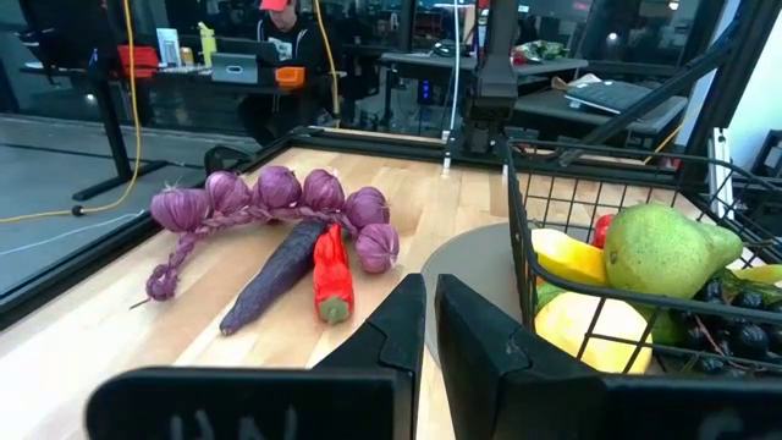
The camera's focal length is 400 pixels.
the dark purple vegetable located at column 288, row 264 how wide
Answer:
3.4 cm.
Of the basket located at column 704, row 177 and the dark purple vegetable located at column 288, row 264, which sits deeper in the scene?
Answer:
The basket.
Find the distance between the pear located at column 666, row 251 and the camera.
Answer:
28.3 cm.
